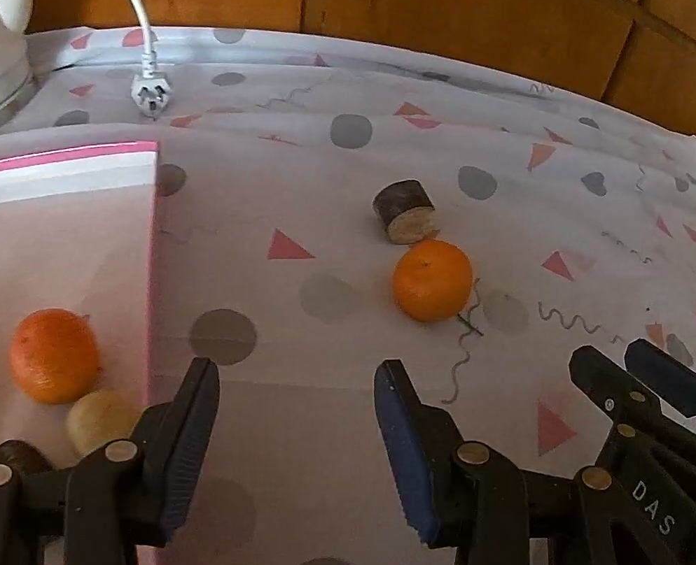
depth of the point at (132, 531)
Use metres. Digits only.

0.059

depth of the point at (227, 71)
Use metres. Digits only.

0.349

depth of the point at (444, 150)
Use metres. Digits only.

0.306

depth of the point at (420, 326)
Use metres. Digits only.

0.216

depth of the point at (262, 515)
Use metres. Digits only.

0.142

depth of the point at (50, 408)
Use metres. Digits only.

0.143

